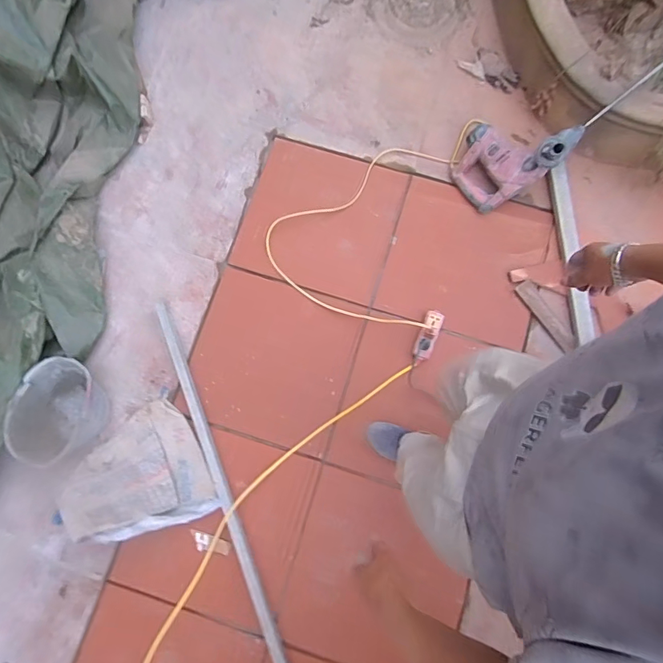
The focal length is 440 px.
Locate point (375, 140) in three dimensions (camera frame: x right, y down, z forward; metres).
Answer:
(0.163, -0.701, 1.609)

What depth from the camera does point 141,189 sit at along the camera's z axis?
1.591m

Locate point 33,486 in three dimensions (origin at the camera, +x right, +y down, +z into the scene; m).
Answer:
(-0.912, 0.476, 1.341)

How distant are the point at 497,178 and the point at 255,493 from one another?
50.94 inches

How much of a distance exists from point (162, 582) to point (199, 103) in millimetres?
1667

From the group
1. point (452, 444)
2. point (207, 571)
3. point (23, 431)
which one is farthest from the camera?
point (207, 571)

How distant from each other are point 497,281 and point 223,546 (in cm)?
122.6

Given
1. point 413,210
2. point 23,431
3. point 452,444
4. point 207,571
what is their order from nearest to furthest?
point 452,444 → point 23,431 → point 207,571 → point 413,210

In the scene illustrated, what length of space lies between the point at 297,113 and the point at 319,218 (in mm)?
452

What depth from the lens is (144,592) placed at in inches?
50.92

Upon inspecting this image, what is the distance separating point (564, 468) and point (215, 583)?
1.398 meters

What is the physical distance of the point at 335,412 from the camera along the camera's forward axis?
1.395 metres

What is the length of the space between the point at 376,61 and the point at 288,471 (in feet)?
5.089

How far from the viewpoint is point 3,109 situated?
4.771ft

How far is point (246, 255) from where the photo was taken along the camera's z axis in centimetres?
149.6

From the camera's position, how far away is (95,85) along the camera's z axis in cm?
150.1

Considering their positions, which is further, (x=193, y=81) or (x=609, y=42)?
(x=193, y=81)

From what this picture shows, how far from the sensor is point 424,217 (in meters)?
1.556

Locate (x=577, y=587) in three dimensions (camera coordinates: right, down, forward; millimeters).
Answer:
(121, 127, 216)

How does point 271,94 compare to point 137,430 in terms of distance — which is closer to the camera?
point 137,430

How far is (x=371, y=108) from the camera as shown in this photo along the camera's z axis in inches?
64.24

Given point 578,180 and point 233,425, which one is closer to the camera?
point 233,425

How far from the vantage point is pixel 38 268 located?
1.368 metres
